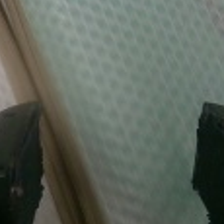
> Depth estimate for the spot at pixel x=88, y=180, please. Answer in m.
In this image, the depth of the spot at pixel x=88, y=180 is roughly 0.120 m.
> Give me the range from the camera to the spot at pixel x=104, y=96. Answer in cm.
The spot at pixel x=104, y=96 appears at a camera distance of 14.3 cm.
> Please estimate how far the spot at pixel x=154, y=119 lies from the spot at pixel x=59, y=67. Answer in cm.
The 3D distance between the spot at pixel x=154, y=119 and the spot at pixel x=59, y=67 comes to 3.8 cm.
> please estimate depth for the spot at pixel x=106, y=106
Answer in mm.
The spot at pixel x=106, y=106 has a depth from the camera of 141 mm.
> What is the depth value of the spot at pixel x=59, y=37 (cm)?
The spot at pixel x=59, y=37 sits 14.8 cm from the camera.
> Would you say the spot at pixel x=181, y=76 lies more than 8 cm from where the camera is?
Yes
